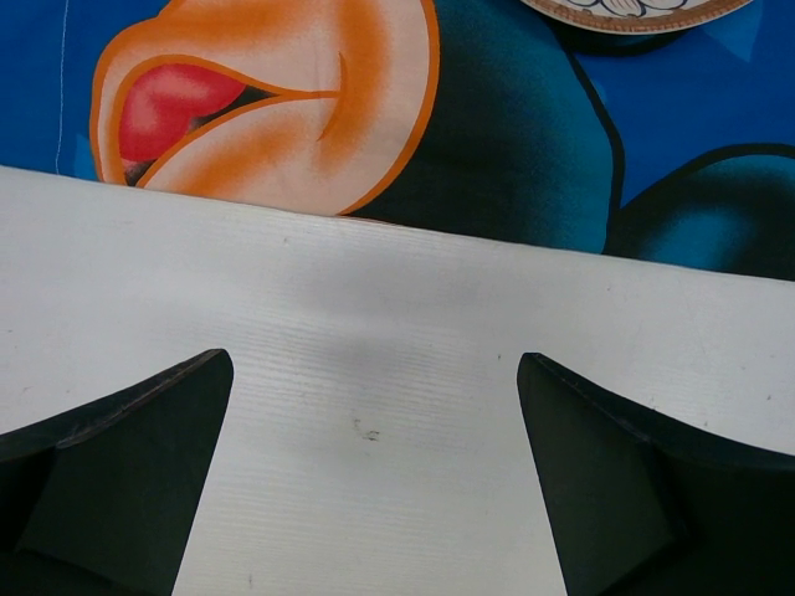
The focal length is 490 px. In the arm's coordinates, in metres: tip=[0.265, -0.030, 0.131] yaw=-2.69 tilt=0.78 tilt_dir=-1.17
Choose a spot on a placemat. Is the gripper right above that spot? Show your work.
Placemat: at (696, 149)
Going straight down, the gripper lands at: (371, 314)
Gap right in the image ≈ 0.168 m
Gap up in the image ≈ 0.090 m
Image right, in the arm's axes = (cos(yaw), sin(yaw)) = (cos(-2.69), sin(-2.69)) = (-0.900, -0.436)
Image up, in the arm's axes = (-sin(yaw), cos(yaw)) = (0.436, -0.900)
Move = gap right × image right + gap up × image up = 0.168 × (-0.900, -0.436) + 0.090 × (0.436, -0.900) = (-0.112, -0.154) m
New position = tip + move = (0.265, -0.030) + (-0.112, -0.154) = (0.153, -0.184) m
Distance to move = √((-0.112)² + (-0.154)²) = 0.190 m
Lined up (within 0.02 m)? 0.190 ≥ 0.02, so no
